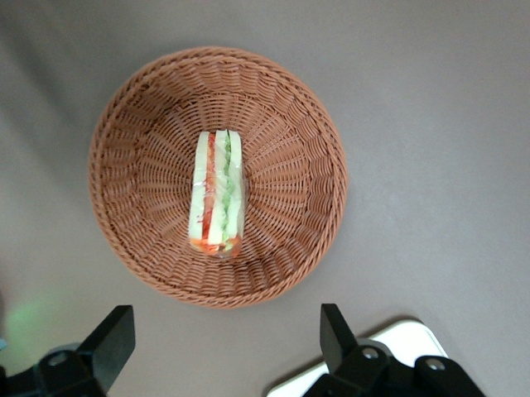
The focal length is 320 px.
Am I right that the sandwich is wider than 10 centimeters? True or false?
False.
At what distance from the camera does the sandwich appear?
30.7 centimeters.
